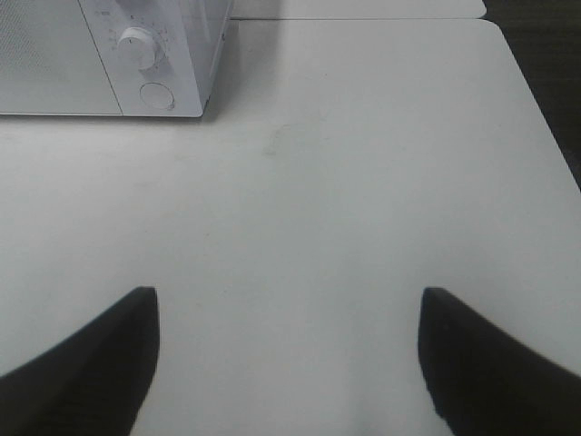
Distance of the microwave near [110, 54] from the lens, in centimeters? 46.5 centimetres.
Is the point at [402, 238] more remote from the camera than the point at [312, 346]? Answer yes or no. Yes.
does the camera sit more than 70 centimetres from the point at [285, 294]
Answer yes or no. No.
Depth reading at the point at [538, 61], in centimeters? 180.9 centimetres.
